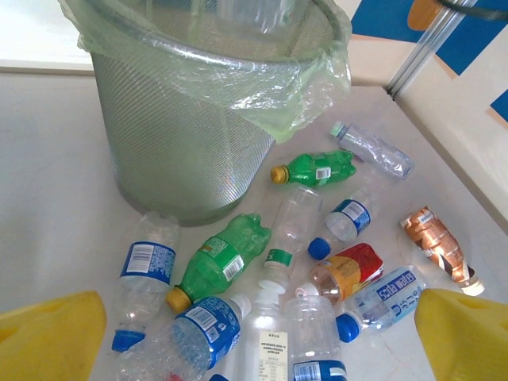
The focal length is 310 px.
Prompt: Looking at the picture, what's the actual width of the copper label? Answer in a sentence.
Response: I'd estimate 2.1 inches.

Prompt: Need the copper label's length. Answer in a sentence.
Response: It comes to about 5.4 inches.

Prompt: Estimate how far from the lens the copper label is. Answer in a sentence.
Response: It's 20.6 inches away.

